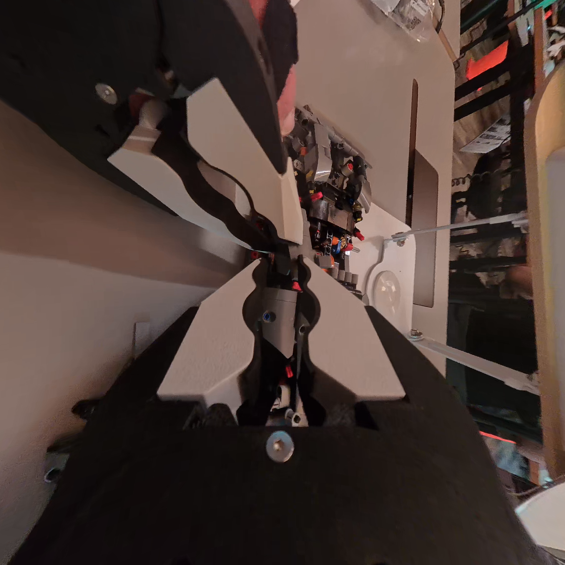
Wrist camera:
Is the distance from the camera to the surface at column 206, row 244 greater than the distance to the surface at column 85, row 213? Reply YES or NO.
YES
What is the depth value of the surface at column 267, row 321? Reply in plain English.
161 mm or so.
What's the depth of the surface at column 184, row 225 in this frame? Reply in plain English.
It's about 170 mm away.
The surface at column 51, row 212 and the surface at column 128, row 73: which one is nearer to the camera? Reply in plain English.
Closer: the surface at column 128, row 73
